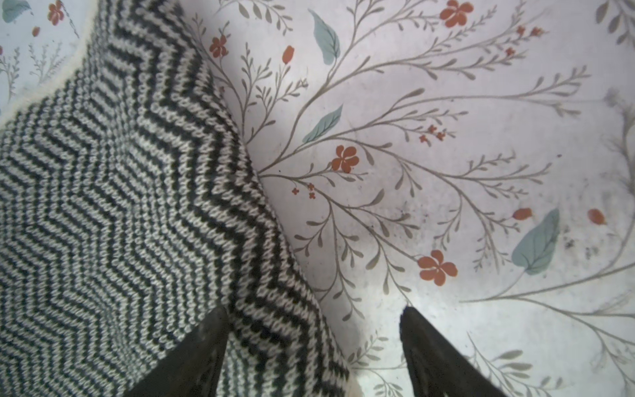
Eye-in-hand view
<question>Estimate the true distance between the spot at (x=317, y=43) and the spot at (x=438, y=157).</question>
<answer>0.093 meters</answer>
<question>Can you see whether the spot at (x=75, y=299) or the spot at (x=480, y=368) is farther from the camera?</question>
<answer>The spot at (x=75, y=299)</answer>
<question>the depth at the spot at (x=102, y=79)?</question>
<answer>0.124 meters</answer>
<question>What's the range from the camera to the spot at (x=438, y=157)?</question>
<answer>0.121 meters</answer>
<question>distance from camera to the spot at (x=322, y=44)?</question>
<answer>0.131 meters</answer>
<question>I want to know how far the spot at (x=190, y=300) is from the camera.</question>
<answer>0.122 meters</answer>
